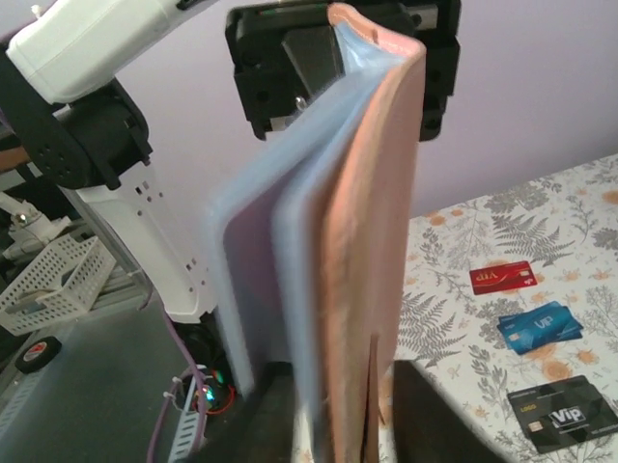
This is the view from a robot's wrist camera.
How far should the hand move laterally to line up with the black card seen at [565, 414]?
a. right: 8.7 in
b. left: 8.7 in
a
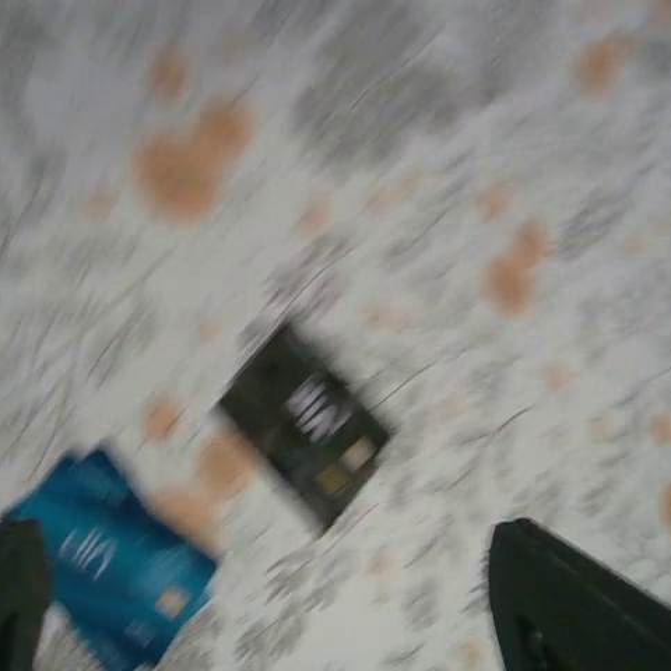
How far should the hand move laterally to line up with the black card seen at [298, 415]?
Right: 0.6 in.
